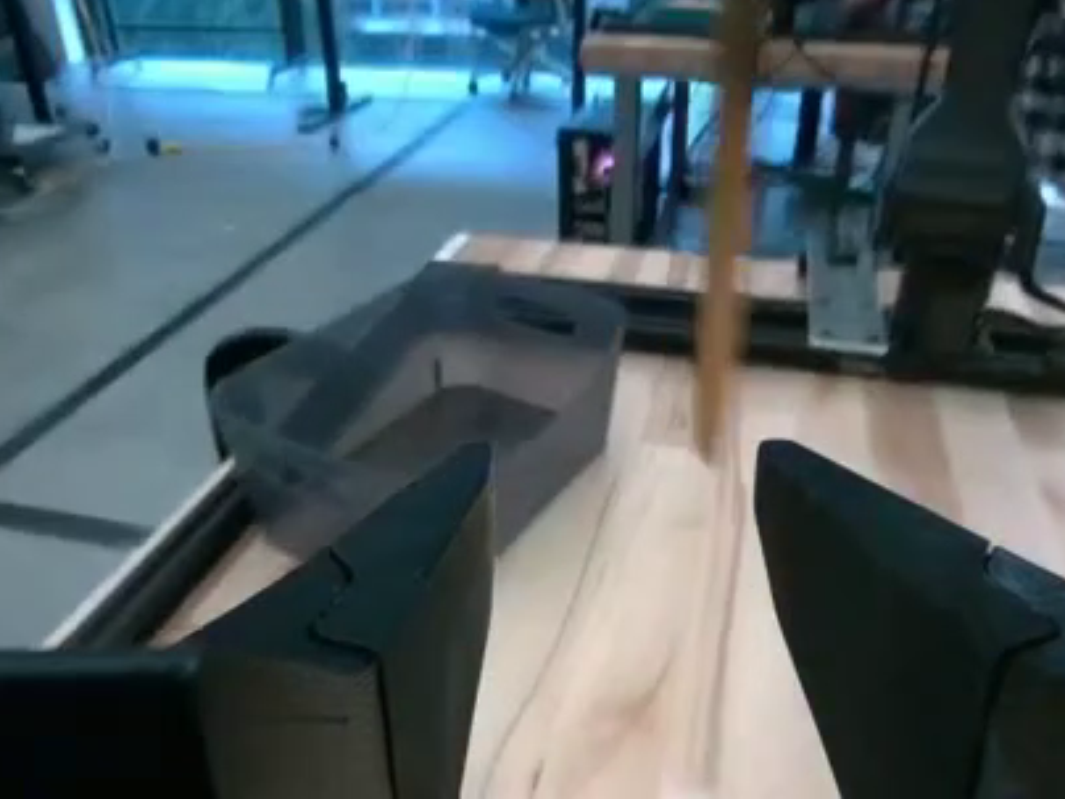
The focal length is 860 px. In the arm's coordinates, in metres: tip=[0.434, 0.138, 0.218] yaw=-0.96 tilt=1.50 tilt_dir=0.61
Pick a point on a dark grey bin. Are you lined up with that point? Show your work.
Dark grey bin: pixel (409, 388)
Going straight down, the gripper lands: below the image
Error right in the image ≈ -0.101 m
Error up in the image ≈ 0.389 m
Image right, in the arm's axes = (cos(yaw), sin(yaw)) = (cos(-0.96), sin(-0.96)) = (0.574, -0.819)
Image up, in the arm's axes = (-sin(yaw), cos(yaw)) = (0.819, 0.574)
Move = error right * image right + error up * image up = -0.101 * (0.574, -0.819) + 0.389 * (0.819, 0.574) = (0.261, 0.306) m
New position = tip + move = (0.434, 0.138) + (0.261, 0.306) = (0.695, 0.444) m
Distance to move = sqrt(0.261^2 + 0.306^2) = 0.402 m
Lined up (within 0.02 m)? 0.402 >= 0.02, so no
